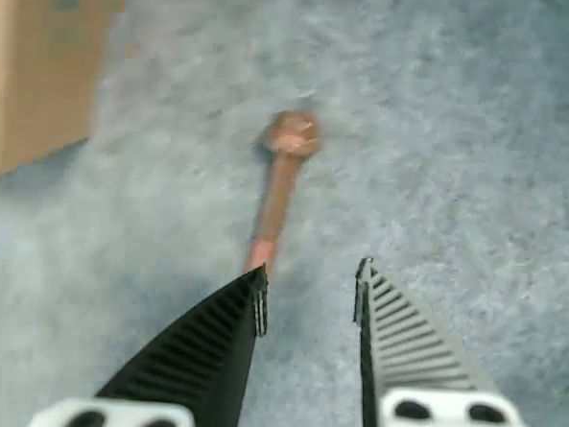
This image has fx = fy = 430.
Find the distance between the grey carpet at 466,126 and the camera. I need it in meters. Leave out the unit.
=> 0.144
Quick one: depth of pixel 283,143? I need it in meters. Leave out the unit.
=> 0.148
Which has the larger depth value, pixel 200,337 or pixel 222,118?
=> pixel 222,118
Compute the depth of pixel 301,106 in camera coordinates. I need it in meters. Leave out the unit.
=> 0.151
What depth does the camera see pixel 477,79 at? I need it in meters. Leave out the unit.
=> 0.139
